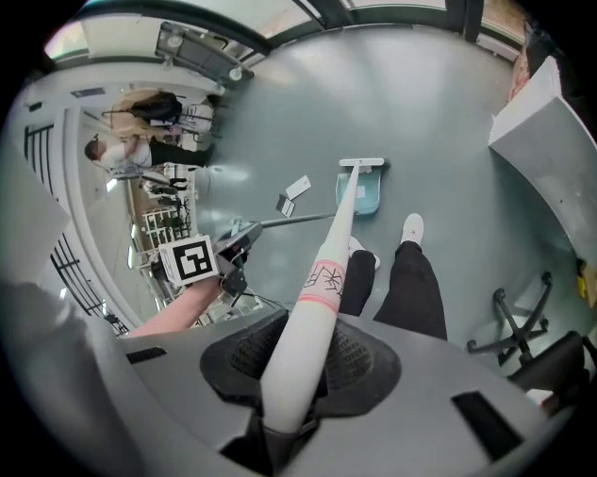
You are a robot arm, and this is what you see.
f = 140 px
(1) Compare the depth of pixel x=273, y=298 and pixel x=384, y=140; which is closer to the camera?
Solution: Pixel x=384, y=140
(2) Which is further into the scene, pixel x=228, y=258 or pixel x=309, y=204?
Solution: Pixel x=309, y=204
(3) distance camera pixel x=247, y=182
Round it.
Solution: 141 cm
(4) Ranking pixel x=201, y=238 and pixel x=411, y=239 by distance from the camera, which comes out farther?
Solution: Pixel x=411, y=239
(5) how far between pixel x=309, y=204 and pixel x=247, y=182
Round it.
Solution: 82 cm
